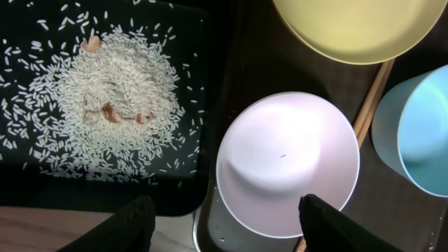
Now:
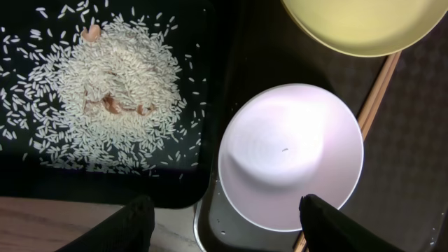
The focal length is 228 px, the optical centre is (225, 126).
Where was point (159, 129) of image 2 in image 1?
[158, 137]
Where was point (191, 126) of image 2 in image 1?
[189, 134]
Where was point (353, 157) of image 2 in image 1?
[350, 162]
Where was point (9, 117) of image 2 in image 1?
[10, 127]
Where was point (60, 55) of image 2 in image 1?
[60, 66]
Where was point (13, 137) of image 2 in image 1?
[14, 147]
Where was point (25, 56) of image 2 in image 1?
[26, 67]
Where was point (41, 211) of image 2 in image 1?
[41, 220]
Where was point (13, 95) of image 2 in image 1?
[14, 105]
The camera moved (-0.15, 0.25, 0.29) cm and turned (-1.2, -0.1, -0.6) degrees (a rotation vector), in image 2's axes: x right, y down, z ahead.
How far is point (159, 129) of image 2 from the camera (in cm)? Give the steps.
In image 1: (158, 137)
Lens distortion: small
With the camera's turn undone = (158, 137) rotated by (1.2, 0.1, 0.6) degrees = (158, 132)
Disparity in y = 132 − 129 = 3 px, too small to triangulate
Depth ≈ 20.7 cm
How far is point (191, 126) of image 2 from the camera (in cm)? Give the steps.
In image 1: (189, 134)
Lens distortion: small
With the camera's turn undone = (189, 134) rotated by (1.2, 0.1, 0.6) degrees = (189, 129)
Disparity in y = 129 − 126 = 3 px, too small to triangulate
Depth ≈ 21.1 cm
